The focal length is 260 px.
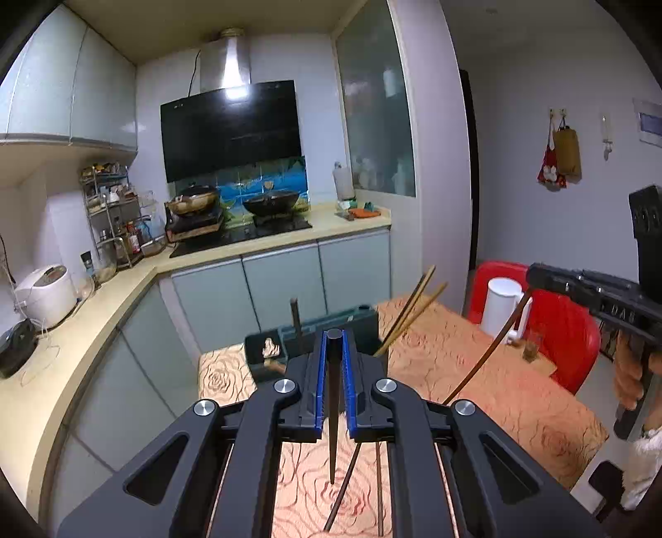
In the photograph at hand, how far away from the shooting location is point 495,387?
15.02 inches

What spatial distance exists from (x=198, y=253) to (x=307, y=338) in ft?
3.096

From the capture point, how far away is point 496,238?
2.023 m

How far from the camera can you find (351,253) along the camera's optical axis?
50.41 inches

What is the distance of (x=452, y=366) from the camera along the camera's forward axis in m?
0.463

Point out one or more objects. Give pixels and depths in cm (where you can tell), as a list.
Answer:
- dark grey utensil holder [361, 331]: 40.1 cm
- dark chopstick [332, 431]

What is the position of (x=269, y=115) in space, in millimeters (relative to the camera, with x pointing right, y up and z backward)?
(-366, 956, -1287)

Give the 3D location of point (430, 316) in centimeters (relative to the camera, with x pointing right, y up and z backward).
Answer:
(26.6, -11.1, -63.5)

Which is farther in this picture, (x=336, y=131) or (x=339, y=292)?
(x=336, y=131)

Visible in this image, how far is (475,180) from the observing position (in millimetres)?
2006

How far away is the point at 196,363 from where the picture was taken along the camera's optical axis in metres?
1.244

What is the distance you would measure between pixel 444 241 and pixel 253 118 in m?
1.266

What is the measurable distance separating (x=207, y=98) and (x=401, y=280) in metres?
1.559

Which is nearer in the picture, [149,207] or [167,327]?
[167,327]

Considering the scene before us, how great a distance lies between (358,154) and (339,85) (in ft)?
1.857

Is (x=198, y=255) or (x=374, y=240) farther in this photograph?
(x=374, y=240)

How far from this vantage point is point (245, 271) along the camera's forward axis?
3.782 feet

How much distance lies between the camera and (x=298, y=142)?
1408mm
